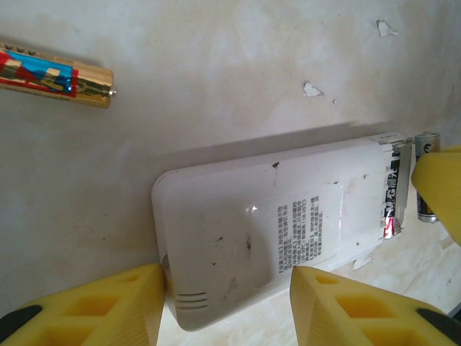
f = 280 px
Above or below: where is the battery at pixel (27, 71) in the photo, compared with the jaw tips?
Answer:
above
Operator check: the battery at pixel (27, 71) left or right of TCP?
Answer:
left
